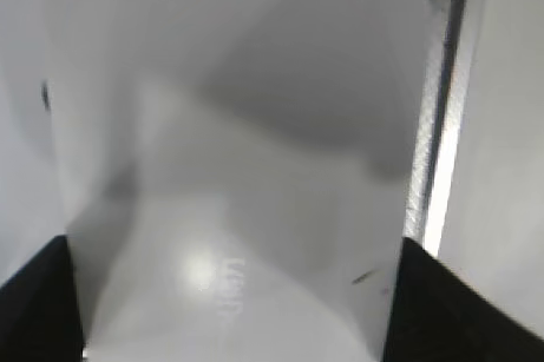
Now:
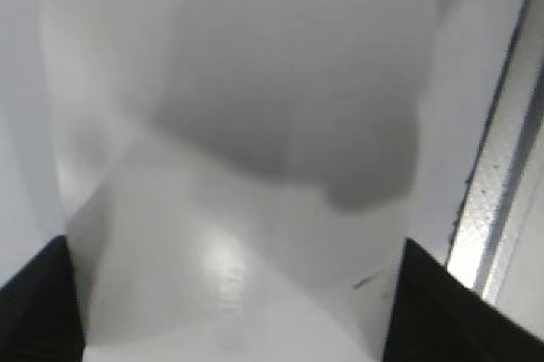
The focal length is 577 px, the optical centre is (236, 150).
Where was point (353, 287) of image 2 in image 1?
moved
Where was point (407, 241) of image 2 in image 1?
on the gripper
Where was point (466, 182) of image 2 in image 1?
out of view
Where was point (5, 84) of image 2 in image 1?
out of view
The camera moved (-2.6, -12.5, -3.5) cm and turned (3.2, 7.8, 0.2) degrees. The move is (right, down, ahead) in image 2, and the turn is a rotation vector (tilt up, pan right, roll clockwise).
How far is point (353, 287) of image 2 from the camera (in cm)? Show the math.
In image 1: it moved, so can't triangulate
Depth: about 10.6 cm
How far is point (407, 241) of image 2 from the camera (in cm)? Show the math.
In image 1: it moves with the camera, so can't triangulate
Depth: about 11.1 cm
